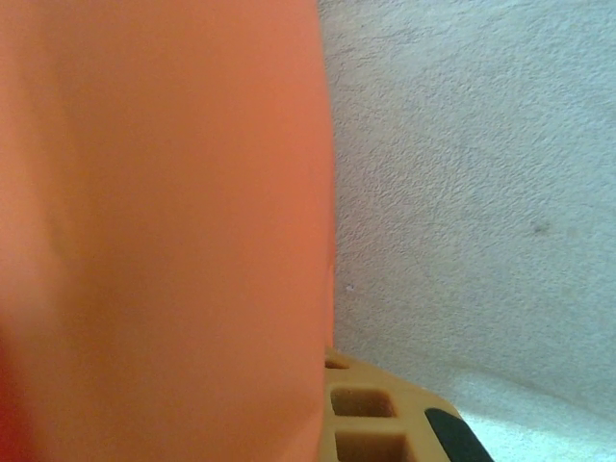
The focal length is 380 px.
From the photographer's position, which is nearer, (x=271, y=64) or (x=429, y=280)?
(x=271, y=64)

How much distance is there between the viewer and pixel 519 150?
0.072 m

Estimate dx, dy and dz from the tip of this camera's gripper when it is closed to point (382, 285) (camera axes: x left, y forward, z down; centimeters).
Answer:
(-1.7, -0.5, -2.1)

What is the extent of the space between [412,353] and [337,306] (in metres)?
0.021

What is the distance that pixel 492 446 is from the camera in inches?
3.53

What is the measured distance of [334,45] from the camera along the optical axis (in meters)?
0.078

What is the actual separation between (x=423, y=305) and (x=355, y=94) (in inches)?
1.93

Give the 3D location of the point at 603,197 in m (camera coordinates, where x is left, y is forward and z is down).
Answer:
(-0.055, 0.069, -0.006)

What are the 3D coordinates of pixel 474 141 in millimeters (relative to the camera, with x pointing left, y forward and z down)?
(-33, 74, -17)

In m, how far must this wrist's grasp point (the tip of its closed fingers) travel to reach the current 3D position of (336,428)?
0.035

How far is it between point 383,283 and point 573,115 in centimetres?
4.9

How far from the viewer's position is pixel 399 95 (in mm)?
76

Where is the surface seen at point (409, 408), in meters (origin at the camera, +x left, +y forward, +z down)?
(-0.018, 0.064, 0.031)

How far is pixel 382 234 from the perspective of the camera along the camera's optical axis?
8.5 centimetres

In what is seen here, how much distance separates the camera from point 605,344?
75 millimetres

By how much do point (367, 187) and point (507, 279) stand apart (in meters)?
0.035

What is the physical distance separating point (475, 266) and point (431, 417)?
3.3 centimetres

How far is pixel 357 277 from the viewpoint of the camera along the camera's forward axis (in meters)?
0.090

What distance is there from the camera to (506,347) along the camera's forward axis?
8.2 centimetres

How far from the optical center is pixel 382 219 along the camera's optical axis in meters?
0.085

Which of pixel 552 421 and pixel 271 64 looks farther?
pixel 552 421

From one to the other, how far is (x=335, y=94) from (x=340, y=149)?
0.038ft
